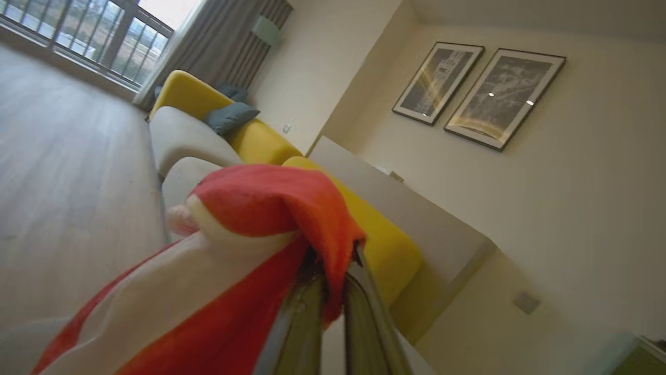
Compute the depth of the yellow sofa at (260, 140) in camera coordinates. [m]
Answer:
1.974 metres.
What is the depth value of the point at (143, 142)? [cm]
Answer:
I'd estimate 202.6 centimetres.
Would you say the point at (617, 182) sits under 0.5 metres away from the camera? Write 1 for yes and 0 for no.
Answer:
0
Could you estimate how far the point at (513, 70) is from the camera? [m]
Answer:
1.447 metres from the camera.
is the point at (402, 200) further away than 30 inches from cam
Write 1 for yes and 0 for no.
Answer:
1
